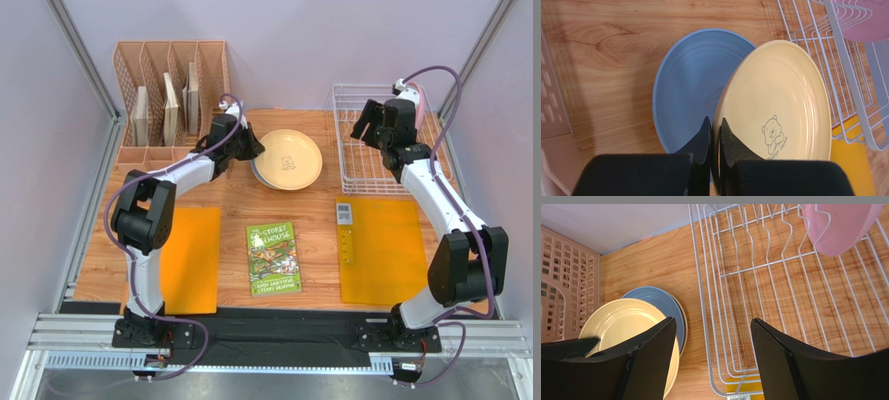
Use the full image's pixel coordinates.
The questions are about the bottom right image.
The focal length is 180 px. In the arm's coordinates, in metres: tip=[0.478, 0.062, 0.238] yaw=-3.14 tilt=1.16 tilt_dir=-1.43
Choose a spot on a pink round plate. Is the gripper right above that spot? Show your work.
Pink round plate: at (841, 226)
Spot straight below the gripper: (746, 336)
Gap right in the picture ~ 0.156 m
Gap up in the picture ~ 0.145 m
Picture right, in the arm's axes = (cos(yaw), sin(yaw)) = (cos(-3.14), sin(-3.14)) = (-1.000, -0.002)
Picture up, in the arm's axes = (-sin(yaw), cos(yaw)) = (0.002, -1.000)
Move = gap right * picture right + gap up * picture up = 0.156 * (-1.000, -0.002) + 0.145 * (0.002, -1.000) = (-0.156, -0.145) m
New position = tip + move = (0.478, 0.062) + (-0.156, -0.145) = (0.322, -0.083) m
Length of the move = sqrt((-0.156)**2 + (-0.145)**2) = 0.213 m
Lined up (within 0.02 m)? 0.213 >= 0.02, so no
